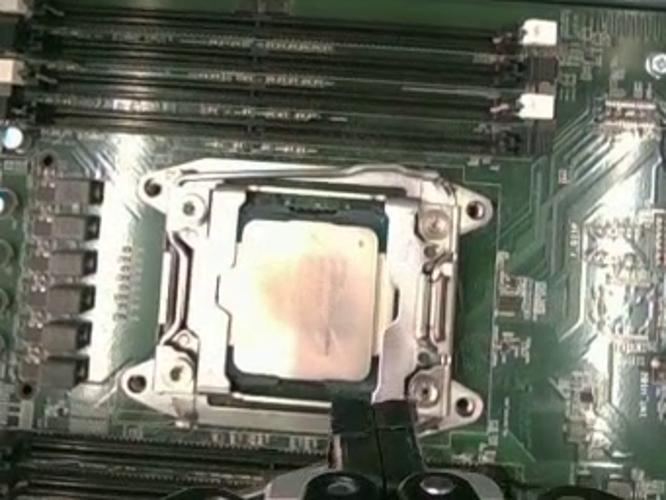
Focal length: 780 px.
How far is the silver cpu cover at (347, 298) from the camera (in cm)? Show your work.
Real size: about 8.2 cm
Edge pixels: (162, 291), (453, 303)
Apparent size = sqrt((453 - 162)^2 + (303 - 291)^2) = 291 px
Distance from the camera = focal length * real size / apparent size = 780 * 8.2 / 291 = 22.0 cm
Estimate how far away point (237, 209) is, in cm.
21.9
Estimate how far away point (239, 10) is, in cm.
23.1
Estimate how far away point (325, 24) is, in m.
0.228
